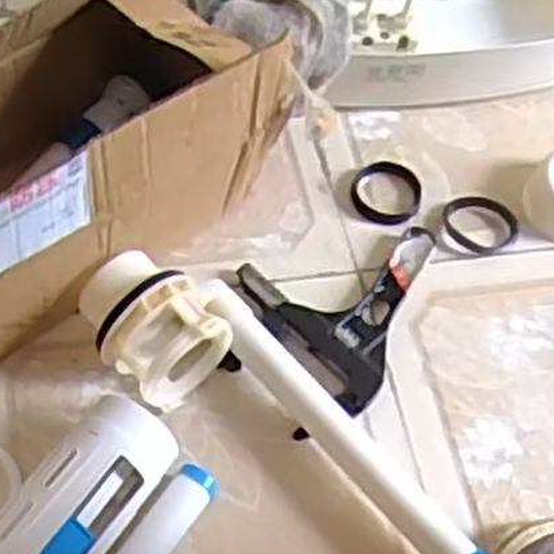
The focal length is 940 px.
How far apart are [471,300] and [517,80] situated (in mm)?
207

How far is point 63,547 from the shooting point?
1.752 ft

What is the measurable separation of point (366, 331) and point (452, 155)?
193 millimetres

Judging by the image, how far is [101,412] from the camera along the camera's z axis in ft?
1.907

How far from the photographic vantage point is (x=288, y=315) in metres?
0.702

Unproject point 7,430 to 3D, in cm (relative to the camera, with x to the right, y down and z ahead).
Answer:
(-18.7, 10.7, 63.1)

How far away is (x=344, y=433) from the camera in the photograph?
0.637 m

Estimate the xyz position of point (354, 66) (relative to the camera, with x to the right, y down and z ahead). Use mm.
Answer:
(57, -163, 789)

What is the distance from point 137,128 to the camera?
1.867ft

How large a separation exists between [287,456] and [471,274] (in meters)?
0.213

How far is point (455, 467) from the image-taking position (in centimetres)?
66.8

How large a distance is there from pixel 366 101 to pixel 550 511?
373 millimetres

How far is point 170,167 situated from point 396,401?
233mm

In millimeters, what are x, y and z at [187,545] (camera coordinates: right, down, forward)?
(-58, 178, 609)

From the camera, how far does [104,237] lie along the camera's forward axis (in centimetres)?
62.0

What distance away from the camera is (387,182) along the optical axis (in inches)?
31.14

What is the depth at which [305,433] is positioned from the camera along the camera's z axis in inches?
26.01
